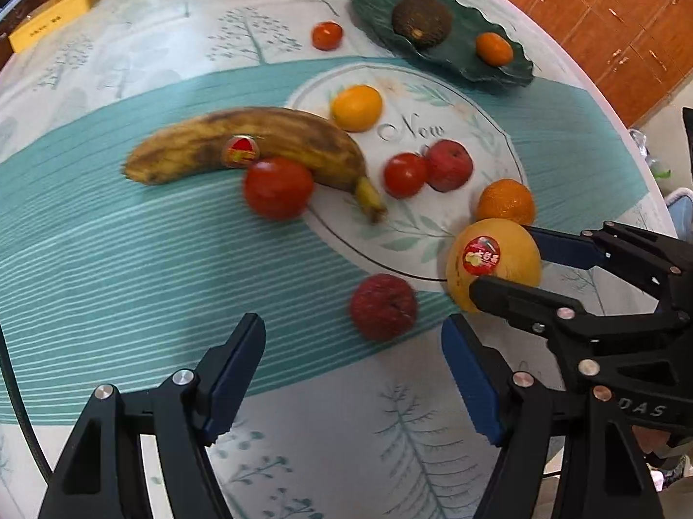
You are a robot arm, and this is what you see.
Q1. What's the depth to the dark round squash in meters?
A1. 0.209 m

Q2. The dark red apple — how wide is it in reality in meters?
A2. 0.032 m

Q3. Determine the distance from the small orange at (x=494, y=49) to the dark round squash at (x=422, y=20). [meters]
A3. 0.111 m

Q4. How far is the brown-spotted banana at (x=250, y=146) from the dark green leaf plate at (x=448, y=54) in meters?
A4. 0.247 m

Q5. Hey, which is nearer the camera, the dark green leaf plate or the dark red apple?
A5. The dark red apple

